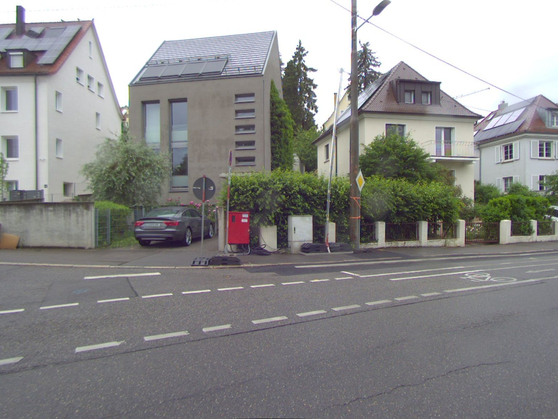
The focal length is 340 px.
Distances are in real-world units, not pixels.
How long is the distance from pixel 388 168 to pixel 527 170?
21721 millimetres

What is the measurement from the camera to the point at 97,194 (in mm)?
15181

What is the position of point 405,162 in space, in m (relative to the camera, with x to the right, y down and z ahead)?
(6.91, -2.48, 19.04)

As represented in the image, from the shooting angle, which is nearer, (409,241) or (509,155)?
(409,241)

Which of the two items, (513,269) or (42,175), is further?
(42,175)

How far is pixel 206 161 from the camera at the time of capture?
1873 centimetres

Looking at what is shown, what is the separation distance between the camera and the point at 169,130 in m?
19.3

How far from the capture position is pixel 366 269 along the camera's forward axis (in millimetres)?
8545

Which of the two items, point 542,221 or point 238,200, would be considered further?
point 542,221

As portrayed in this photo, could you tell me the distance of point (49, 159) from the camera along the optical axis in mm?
21906

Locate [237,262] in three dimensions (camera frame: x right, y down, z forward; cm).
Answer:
(-108, 132, 892)

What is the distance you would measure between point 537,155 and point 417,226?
2534 cm

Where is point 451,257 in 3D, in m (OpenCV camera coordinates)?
(5.70, 1.51, 11.46)

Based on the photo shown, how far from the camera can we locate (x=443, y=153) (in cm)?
2409

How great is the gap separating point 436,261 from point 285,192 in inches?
203

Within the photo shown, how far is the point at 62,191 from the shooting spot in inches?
931

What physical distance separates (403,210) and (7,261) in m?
13.3

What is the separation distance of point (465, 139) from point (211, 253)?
2351 centimetres

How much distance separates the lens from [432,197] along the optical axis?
1499 cm

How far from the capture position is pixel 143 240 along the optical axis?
1231cm

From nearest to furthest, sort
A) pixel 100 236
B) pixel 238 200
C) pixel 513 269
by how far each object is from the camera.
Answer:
pixel 513 269
pixel 238 200
pixel 100 236

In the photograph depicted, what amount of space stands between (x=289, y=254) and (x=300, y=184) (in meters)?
2.28

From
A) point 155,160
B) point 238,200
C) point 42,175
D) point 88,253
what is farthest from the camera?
point 42,175
